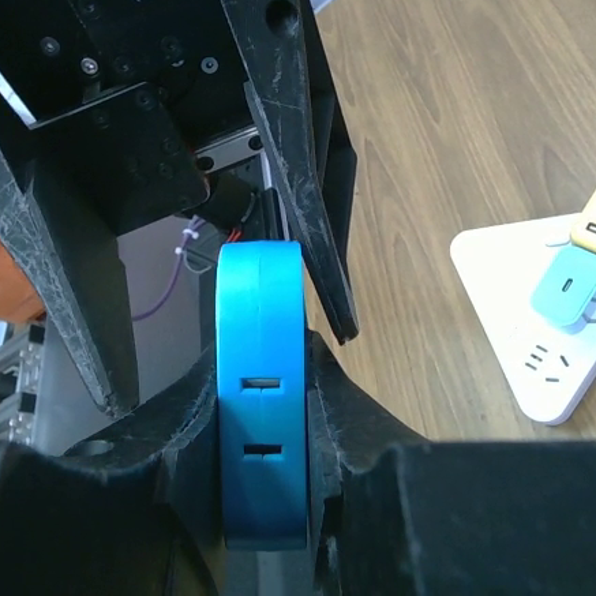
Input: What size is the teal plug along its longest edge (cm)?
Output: around 4.2 cm
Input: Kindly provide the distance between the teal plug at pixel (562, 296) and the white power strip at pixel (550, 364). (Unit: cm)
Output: Around 5.6 cm.
